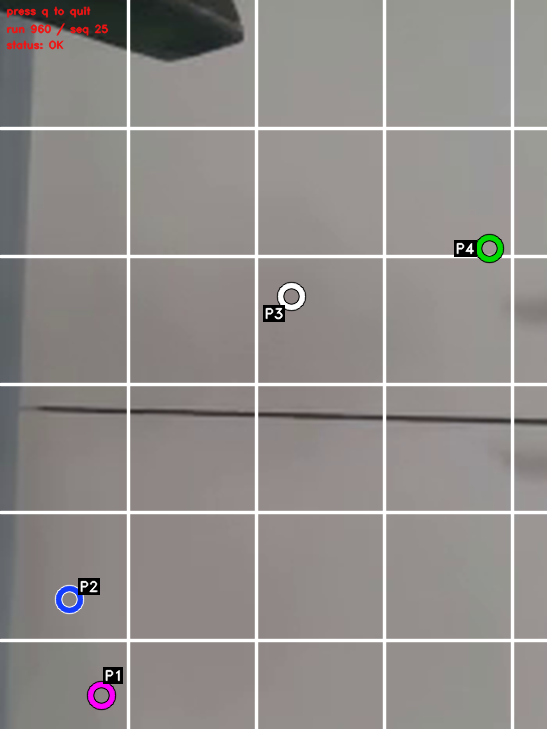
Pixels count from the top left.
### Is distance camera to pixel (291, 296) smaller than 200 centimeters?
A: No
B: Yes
B

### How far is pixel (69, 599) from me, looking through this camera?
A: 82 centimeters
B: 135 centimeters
A

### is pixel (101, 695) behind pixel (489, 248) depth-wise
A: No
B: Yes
B

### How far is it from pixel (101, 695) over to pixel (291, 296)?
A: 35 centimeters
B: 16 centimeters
A

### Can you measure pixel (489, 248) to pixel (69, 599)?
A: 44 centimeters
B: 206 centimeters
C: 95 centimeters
A

